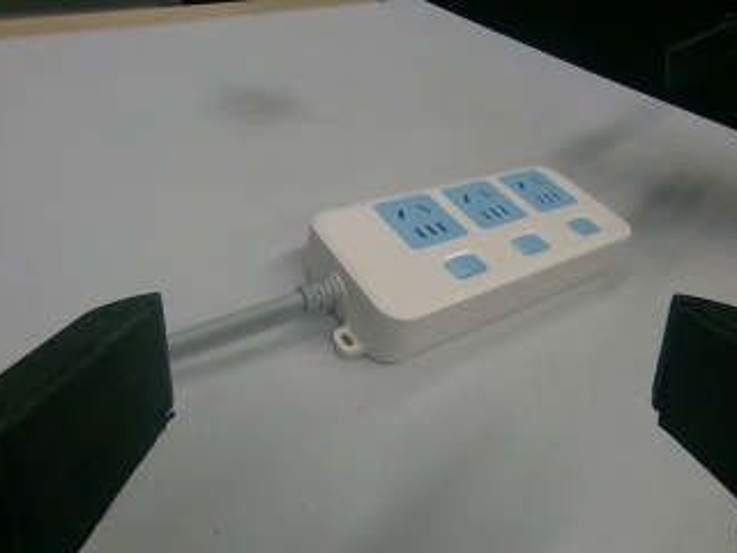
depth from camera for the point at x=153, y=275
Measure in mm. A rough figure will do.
217
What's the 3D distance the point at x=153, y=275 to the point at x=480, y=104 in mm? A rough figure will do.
314
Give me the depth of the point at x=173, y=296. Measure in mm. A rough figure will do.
212
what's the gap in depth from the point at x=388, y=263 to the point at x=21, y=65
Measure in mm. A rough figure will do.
119
